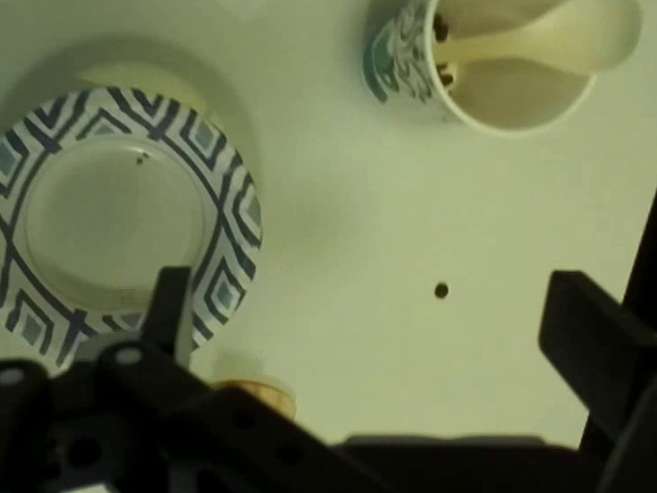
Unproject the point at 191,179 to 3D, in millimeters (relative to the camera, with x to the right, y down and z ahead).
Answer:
(-78, -38, 367)

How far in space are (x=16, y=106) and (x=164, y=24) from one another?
0.092 meters

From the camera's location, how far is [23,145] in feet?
1.015

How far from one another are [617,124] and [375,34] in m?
0.180

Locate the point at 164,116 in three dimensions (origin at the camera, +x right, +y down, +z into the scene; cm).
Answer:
(-8.5, -6.7, 33.1)

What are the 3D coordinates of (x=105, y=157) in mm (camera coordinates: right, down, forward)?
(-123, -50, 350)

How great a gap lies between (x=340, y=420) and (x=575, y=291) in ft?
0.971

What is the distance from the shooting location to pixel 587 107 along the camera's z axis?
0.450 m

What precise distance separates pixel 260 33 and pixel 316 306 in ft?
0.546

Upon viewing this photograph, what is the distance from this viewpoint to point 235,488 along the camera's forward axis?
0.275 ft

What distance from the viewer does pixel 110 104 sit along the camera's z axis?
318 mm

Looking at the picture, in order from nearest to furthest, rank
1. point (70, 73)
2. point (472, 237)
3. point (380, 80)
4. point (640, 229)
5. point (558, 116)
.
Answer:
point (558, 116), point (70, 73), point (380, 80), point (472, 237), point (640, 229)

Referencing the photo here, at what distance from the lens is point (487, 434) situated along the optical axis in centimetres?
46.6

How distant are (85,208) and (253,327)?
0.402ft

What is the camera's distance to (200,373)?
0.391 m

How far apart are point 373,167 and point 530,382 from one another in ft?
0.618

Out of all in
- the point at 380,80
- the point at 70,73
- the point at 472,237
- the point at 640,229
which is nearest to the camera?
the point at 70,73

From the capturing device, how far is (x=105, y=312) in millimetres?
361

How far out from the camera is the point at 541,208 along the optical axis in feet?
1.478

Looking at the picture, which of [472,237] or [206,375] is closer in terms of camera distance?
[206,375]

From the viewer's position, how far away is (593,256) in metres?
0.470

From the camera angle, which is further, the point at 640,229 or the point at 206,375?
the point at 640,229

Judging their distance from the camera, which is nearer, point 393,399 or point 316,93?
point 316,93
